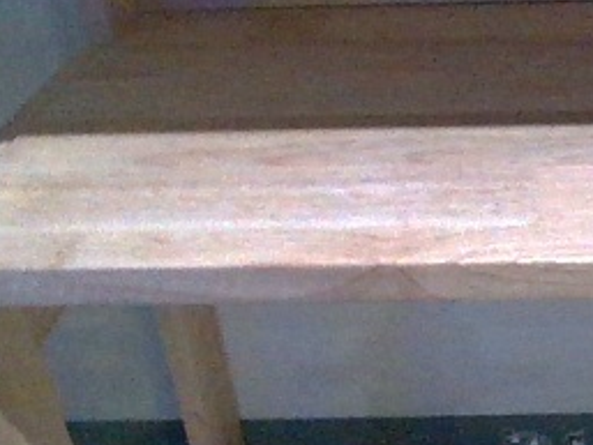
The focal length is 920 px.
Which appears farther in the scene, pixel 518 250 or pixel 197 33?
pixel 197 33

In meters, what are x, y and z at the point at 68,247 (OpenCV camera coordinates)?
(-0.082, 0.010, 0.354)

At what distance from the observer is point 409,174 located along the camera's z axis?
0.375m

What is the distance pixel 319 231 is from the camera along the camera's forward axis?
1.127ft

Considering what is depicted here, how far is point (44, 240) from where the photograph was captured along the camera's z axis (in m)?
0.360

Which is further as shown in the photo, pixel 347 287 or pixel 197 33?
pixel 197 33

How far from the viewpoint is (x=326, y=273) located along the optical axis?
1.068ft

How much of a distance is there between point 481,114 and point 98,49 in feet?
0.766

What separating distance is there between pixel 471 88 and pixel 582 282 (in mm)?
163

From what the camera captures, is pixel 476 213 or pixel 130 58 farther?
pixel 130 58

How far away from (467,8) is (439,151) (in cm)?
19.1

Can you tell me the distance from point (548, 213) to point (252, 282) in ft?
0.366

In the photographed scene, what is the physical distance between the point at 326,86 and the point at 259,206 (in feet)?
0.406

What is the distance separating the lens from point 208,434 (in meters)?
0.747

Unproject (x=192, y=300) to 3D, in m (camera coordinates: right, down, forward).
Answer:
(-0.036, 0.028, 0.340)

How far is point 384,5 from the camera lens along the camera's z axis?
56.5 centimetres

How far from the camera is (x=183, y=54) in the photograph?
523 millimetres

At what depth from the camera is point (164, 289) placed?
1.114 ft

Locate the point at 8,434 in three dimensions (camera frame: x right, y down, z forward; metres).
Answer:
(-0.125, 0.094, 0.428)

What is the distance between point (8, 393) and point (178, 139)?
0.135m

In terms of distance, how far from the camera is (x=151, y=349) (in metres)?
0.755
